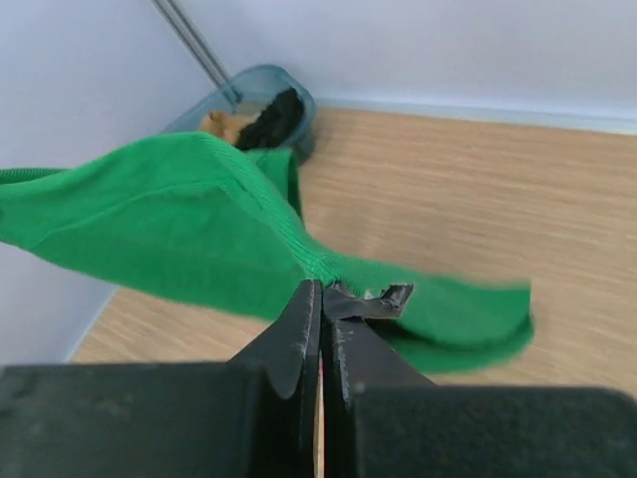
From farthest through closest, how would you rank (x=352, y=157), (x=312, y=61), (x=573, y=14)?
(x=312, y=61) > (x=352, y=157) > (x=573, y=14)

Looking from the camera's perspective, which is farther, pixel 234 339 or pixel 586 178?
pixel 234 339

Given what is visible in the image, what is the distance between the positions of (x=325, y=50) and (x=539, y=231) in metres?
0.458

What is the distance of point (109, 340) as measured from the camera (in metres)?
0.812

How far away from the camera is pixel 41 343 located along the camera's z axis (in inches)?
33.94

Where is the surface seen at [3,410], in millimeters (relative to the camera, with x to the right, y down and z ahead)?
(-26, 14, 40)

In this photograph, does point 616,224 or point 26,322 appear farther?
point 26,322

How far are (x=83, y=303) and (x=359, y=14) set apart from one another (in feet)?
2.292

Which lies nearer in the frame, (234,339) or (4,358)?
(234,339)

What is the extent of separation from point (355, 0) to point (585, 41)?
0.314 metres

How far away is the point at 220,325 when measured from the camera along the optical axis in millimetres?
731

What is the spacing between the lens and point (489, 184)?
66.7cm

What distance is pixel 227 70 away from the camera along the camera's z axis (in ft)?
3.311

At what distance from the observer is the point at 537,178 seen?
2.105 ft

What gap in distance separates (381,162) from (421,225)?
142 mm

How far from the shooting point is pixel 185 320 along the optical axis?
0.764m

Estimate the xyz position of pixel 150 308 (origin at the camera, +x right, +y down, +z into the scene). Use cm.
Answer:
(-27.5, 11.4, 80.9)

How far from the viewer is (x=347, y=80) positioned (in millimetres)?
851

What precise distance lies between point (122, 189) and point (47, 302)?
0.671 m

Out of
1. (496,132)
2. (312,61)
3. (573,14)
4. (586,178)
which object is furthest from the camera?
(312,61)

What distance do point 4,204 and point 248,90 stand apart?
68.5 centimetres

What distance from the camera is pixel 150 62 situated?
2.965ft

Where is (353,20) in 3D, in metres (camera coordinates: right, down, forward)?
(0.053, -0.331, 0.726)
